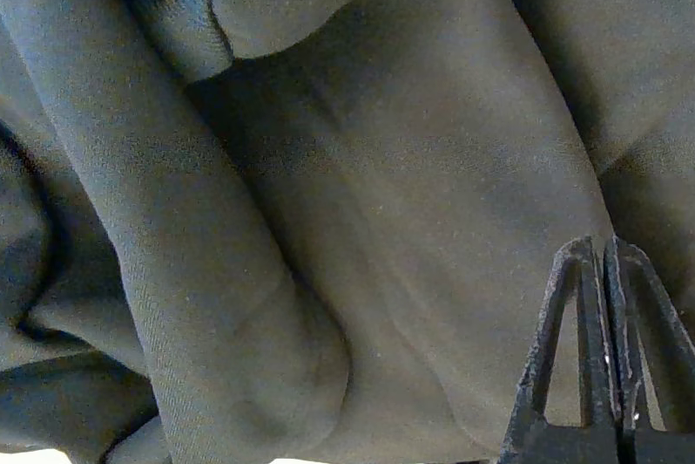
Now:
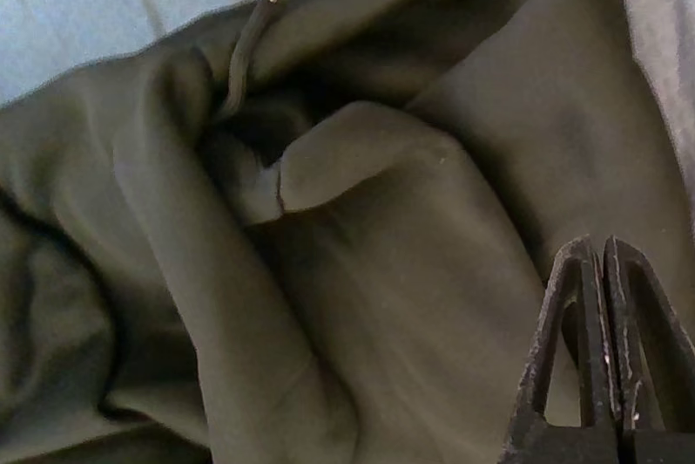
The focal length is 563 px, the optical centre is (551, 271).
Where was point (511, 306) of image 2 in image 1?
[550, 207]
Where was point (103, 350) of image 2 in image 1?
[32, 255]
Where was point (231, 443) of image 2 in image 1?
[174, 379]
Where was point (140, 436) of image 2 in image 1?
[85, 366]
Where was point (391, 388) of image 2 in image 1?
[389, 319]
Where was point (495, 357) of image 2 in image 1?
[526, 279]
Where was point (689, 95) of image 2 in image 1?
out of view
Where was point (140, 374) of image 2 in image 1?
[77, 287]
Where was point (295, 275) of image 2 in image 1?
[266, 163]
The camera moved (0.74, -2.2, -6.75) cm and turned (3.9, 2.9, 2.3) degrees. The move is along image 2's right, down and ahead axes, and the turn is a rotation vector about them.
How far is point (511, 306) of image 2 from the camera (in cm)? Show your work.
Same point in image 1: (550, 207)
Lens distortion: small
Without the rotation = (550, 207) rotated by (-3.9, -2.9, -2.3) degrees = (520, 246)
Parallax in y = 246 − 306 = -60 px
Pixels from centre = 246 − 271 = -25 px
Depth = (focal length × move down − pixels from centre × move ahead) ÷ parallax = (563 × (-2.2) − (-25) × (-6.75)) ÷ (-60) = (-1238.6 − 168.75) ÷ (-60) = -1407.35 ÷ (-60) = 23.5 cm
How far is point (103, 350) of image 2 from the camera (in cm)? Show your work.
Same point in image 1: (32, 255)
Lens distortion: too large to triangulate
Estimated depth ≈ 27.4 cm
